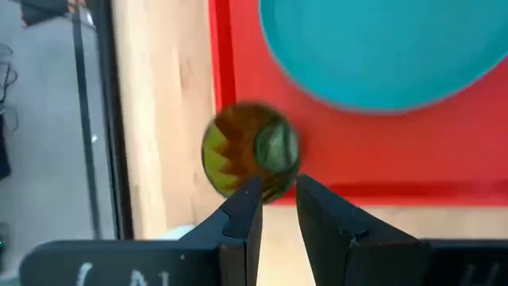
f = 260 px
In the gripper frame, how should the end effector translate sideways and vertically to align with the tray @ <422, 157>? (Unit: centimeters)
right 16.8 centimeters and down 5.0 centimeters
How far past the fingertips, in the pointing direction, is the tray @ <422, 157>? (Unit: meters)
0.156 meters
